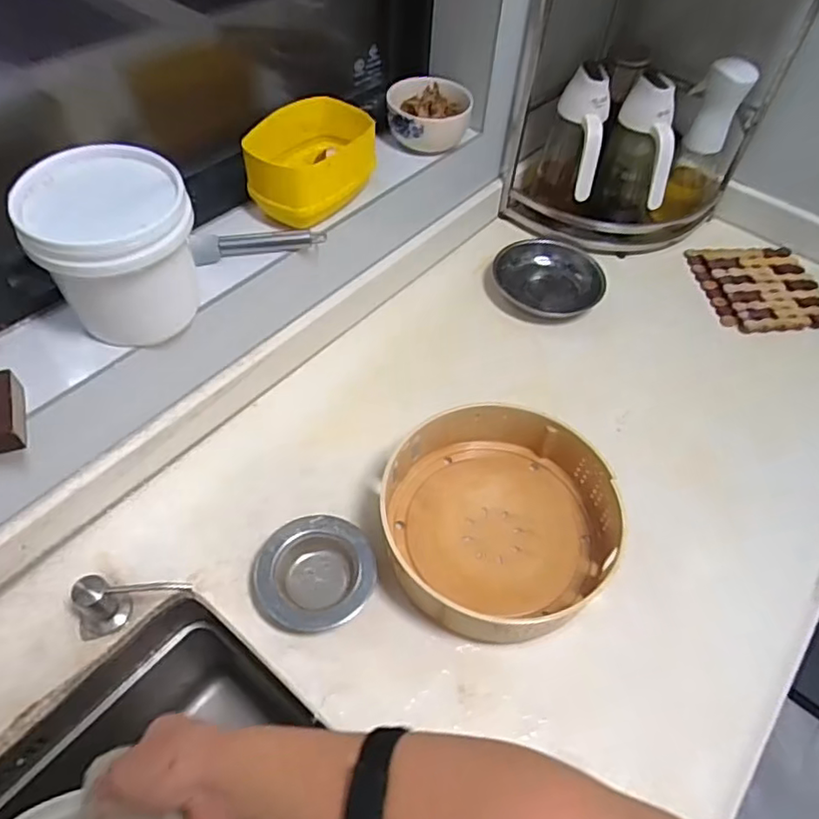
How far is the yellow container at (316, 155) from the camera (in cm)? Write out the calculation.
Edges: (244, 162), (376, 162)
True span ≈ 13.8 cm
Span in pixels = 376 - 244 = 132 px
Focal length ≈ 610 px
Depth = focal length × true span / span in pixels = 610 × 13.8 / 132 = 63.8 cm
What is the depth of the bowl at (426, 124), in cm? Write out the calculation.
Edges: (386, 107), (472, 107)
True span ≈ 10.6 cm
Span in pixels = 472 - 386 = 86 px
Depth = focal length × true span / span in pixels = 610 × 10.6 / 86 = 75.2 cm
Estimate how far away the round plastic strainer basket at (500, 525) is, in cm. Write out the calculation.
Edges: (380, 523), (623, 523)
True span ≈ 22.9 cm
Span in pixels = 623 - 380 = 243 px
Depth = focal length × true span / span in pixels = 610 × 22.9 / 243 = 57.5 cm
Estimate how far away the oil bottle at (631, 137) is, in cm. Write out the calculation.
Edges: (664, 75), (618, 223)
True span ≈ 20.3 cm
Span in pixels = √((664 - 618)² + (223 - 75)²) = 155 px
Depth = focal length × true span / span in pixels = 610 × 20.3 / 155 = 79.9 cm
